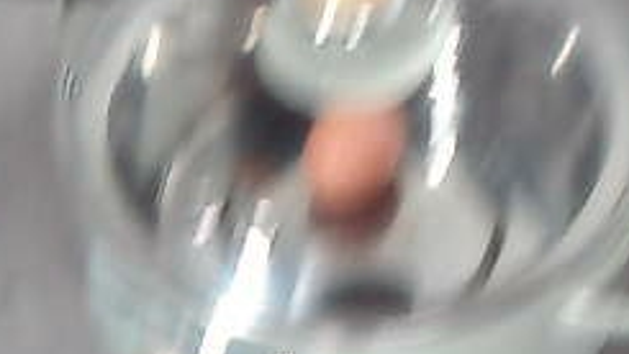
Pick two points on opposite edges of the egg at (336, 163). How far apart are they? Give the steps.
Actual size ≈ 4.6 cm
Endpoints: (301, 165), (401, 161)
Apparent size = √((401 - 301)² + (165 - 161)²) = 100 px
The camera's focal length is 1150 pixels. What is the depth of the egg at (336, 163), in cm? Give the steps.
Depth = focal length · actual size / apparent size = 1150 · 4.6 / 100 = 52.9 cm
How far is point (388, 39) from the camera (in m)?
0.415
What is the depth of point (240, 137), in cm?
56.5
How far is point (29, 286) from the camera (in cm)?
58.4
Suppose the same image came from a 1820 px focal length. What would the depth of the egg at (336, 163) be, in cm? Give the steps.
Depth = focal length · actual size / apparent size = 1820 · 4.6 / 100 = 83.7 cm
